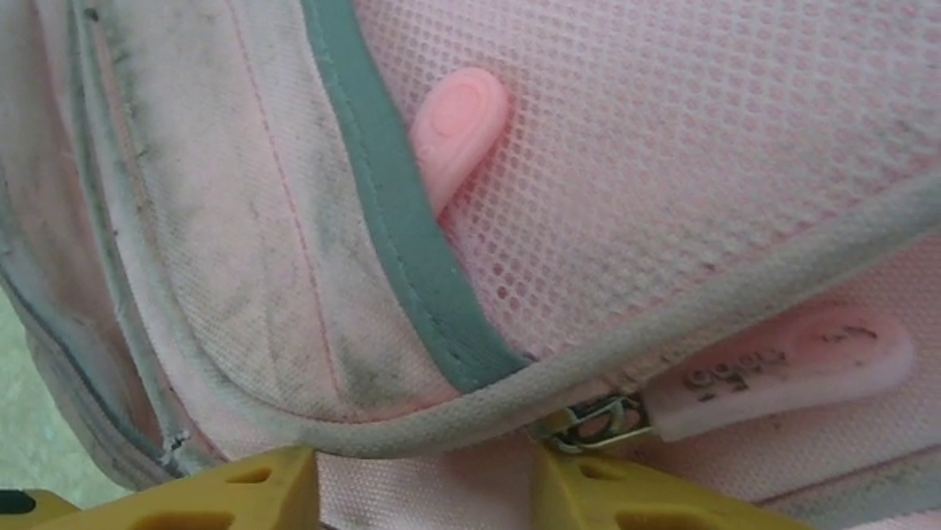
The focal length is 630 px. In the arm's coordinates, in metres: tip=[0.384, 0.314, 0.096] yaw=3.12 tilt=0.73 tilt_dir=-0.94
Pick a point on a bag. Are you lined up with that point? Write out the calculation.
Bag: pixel (219, 42)
Spot straight below the gripper: (441, 465)
Gap right in the image ≈ -0.041 m
Gap up in the image ≈ 0.072 m
Image right, in the arm's axes = (cos(yaw), sin(yaw)) = (cos(3.12), sin(3.12)) = (-1.000, 0.022)
Image up, in the arm's axes = (-sin(yaw), cos(yaw)) = (-0.022, -1.000)
Move = gap right · image right + gap up · image up = -0.041 · (-1.000, 0.022) + 0.072 · (-0.022, -1.000) = (0.039, -0.073) m
Target = tip + move = (0.384, 0.314) + (0.039, -0.073) = (0.423, 0.241) m
Length of the move = √(0.039² + (-0.073)²) = 0.083 m
Lined up (within 0.02 m)? 0.083 ≥ 0.02, so no
